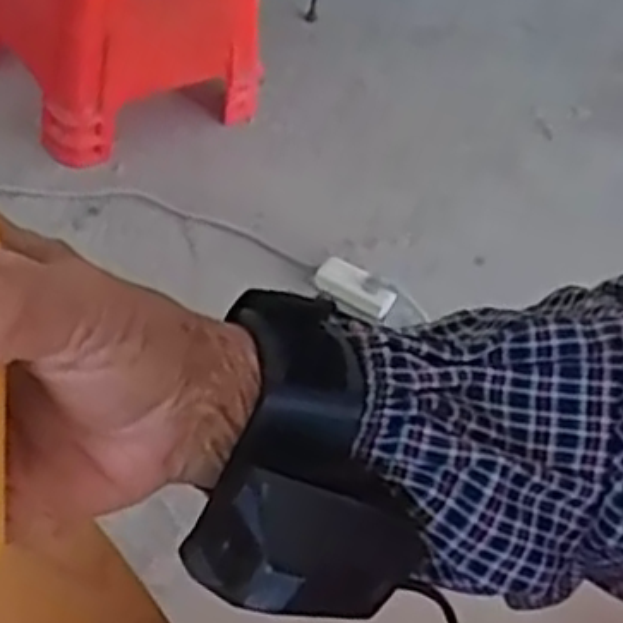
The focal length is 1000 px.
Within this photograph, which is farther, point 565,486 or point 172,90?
point 172,90

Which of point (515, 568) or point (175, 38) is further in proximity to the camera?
point (175, 38)

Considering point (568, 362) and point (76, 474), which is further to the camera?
point (568, 362)

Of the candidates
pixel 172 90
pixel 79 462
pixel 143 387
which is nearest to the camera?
pixel 143 387

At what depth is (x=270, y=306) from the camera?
0.954ft

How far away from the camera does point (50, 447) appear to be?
257 millimetres

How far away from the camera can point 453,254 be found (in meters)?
1.61

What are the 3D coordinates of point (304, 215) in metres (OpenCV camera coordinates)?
(-0.014, -0.172, 1.792)

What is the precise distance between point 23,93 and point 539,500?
1.54 m

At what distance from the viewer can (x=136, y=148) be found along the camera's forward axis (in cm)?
161.8

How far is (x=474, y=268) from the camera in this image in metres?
1.64

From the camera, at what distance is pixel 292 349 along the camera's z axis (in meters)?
0.29

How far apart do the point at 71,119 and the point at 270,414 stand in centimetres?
135.3

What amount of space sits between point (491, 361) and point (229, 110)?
143.5 cm

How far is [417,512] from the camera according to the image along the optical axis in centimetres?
31.2

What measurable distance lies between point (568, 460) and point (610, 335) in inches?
1.62

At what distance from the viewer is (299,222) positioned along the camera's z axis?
1.80m

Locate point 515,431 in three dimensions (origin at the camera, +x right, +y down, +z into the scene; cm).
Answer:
(6.3, 3.7, 32.2)

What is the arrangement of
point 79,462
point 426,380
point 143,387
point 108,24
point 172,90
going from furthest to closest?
point 172,90
point 108,24
point 426,380
point 79,462
point 143,387

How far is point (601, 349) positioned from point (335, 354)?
0.09m

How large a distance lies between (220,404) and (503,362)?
10.2 centimetres

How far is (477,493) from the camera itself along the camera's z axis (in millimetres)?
307

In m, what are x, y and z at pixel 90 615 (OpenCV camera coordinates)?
(-0.064, 0.088, 0.285)
